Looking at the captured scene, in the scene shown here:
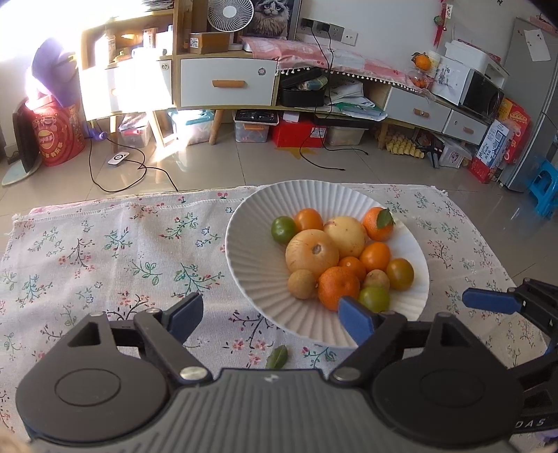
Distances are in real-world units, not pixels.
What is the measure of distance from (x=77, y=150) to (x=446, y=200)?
4.514 ft

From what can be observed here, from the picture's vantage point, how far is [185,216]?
30.8cm

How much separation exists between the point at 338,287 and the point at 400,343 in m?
0.123

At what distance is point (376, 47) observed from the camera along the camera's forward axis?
101.2cm

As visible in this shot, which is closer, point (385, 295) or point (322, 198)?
point (385, 295)

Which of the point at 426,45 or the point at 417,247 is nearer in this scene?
the point at 417,247

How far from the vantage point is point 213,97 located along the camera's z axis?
872 millimetres

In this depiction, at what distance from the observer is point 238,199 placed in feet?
1.114

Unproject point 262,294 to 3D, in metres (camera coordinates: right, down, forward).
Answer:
(-0.007, 0.044, 0.204)

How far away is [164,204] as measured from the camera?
31.9cm

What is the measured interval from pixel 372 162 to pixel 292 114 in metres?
0.448

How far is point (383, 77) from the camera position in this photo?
0.916 m

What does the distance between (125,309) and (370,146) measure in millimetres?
1369

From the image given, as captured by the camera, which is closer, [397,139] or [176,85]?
[176,85]

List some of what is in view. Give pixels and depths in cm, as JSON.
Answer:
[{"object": "stray green leaf", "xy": [277, 357], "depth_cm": 20.6}]

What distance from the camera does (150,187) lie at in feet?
2.706

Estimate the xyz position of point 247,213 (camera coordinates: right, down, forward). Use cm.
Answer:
(-2.4, -2.5, 26.3)

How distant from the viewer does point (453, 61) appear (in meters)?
0.932
